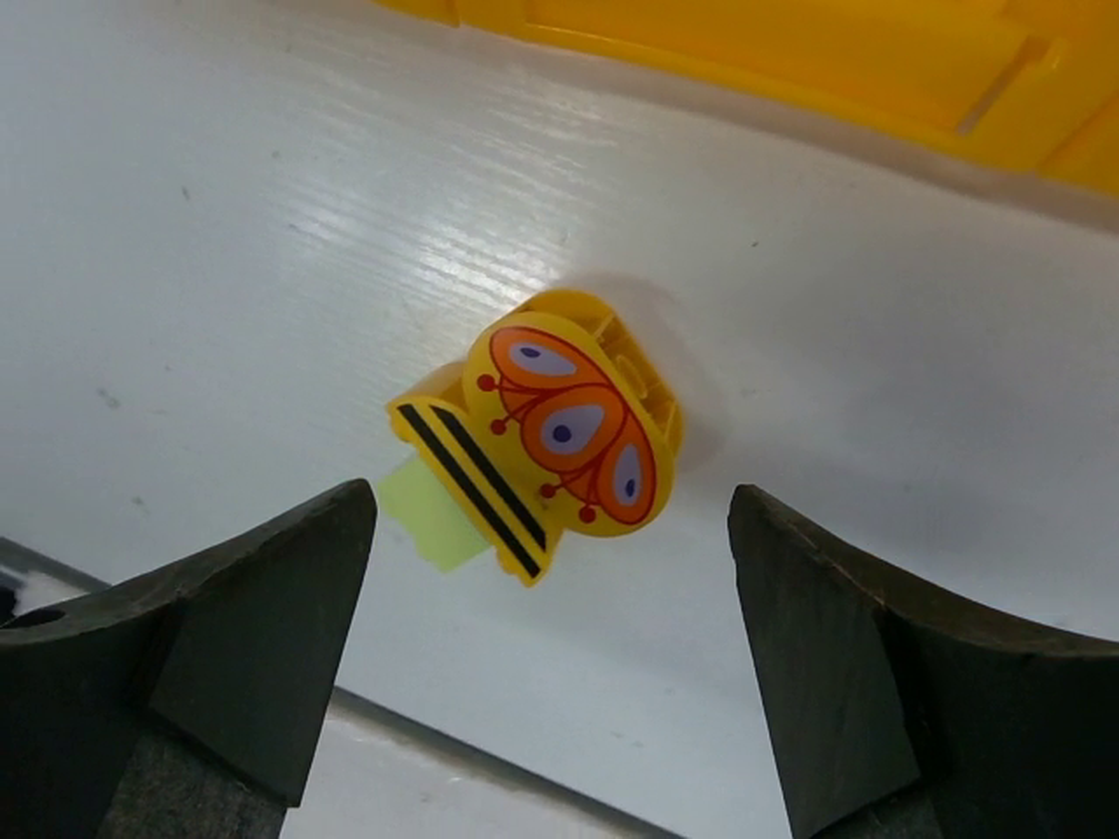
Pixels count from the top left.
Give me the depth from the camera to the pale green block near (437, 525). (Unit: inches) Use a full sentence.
From the lens, the pale green block near (437, 525) is about 7.5in away.

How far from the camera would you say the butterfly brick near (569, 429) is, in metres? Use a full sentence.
The range from the camera to the butterfly brick near (569, 429) is 0.170m.

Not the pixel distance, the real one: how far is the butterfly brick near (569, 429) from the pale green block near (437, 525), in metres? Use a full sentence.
The distance from the butterfly brick near (569, 429) to the pale green block near (437, 525) is 0.050m.

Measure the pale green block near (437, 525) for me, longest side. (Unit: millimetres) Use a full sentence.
Lengthwise, the pale green block near (437, 525) comes in at around 32mm.

